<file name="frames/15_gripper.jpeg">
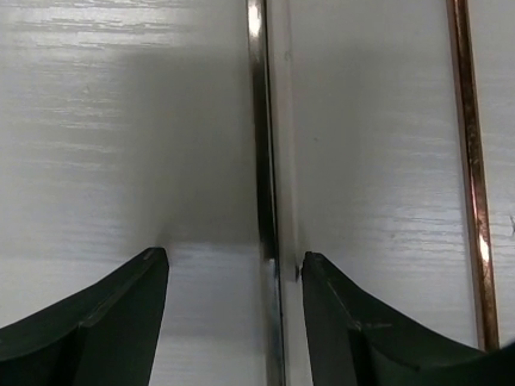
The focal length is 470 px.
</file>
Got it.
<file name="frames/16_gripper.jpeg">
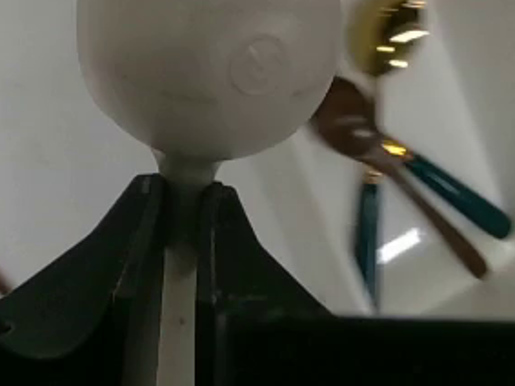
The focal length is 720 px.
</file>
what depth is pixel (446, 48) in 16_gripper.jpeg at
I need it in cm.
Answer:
Approximately 40 cm.
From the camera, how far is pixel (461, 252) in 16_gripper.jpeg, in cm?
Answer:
Close to 41 cm.
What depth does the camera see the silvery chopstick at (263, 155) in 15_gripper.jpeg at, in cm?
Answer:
That's 14 cm.
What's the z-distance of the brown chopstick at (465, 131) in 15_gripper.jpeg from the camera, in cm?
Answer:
It's about 14 cm away.
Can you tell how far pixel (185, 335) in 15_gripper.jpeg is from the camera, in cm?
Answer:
16 cm.
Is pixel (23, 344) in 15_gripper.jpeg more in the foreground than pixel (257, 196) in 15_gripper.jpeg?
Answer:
Yes.
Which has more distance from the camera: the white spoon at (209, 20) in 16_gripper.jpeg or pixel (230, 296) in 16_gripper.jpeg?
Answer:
My answer is the white spoon at (209, 20) in 16_gripper.jpeg.
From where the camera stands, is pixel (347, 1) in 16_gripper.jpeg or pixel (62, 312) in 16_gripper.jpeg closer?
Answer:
It's pixel (62, 312) in 16_gripper.jpeg.
